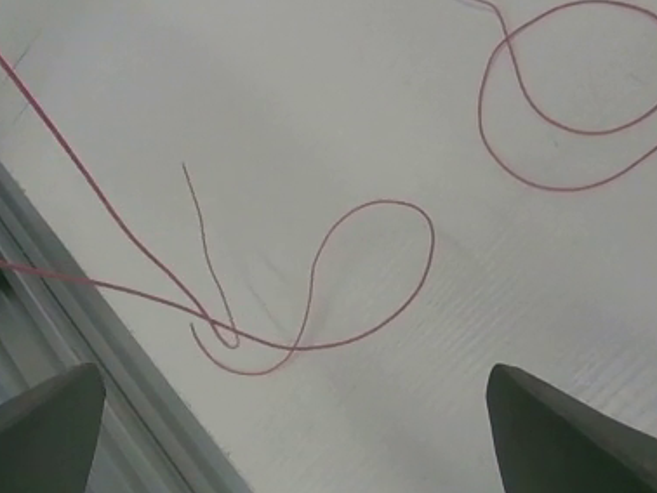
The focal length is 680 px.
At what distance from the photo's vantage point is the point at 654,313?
28.6 cm

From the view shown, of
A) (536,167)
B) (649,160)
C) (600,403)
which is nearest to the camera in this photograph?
(600,403)

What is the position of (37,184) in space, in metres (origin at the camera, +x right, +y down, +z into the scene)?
(-0.208, -0.044, 0.480)

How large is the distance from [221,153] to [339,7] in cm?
10.9

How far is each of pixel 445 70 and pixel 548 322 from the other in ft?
0.474

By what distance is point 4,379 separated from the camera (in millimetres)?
432

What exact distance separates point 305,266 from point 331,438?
9.2cm

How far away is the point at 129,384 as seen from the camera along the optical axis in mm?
390

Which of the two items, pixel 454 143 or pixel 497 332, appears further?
pixel 454 143

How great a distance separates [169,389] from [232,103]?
177 mm

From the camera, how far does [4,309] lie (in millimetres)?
455

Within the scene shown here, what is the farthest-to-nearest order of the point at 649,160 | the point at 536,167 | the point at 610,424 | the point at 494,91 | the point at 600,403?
the point at 494,91, the point at 536,167, the point at 649,160, the point at 600,403, the point at 610,424

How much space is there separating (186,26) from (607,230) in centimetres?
30.0

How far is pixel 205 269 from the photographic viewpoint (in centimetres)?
39.2

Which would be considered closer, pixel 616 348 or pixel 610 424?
pixel 610 424

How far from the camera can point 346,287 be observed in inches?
13.77

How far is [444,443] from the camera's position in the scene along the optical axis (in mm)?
304

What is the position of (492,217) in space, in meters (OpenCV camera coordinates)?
(0.078, -0.013, 0.329)

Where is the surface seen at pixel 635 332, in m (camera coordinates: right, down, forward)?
(0.128, 0.036, 0.287)

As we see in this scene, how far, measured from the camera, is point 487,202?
333 millimetres

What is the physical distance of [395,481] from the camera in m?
0.307

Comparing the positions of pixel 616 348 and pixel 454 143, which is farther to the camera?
pixel 454 143

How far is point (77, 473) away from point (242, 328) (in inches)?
9.43
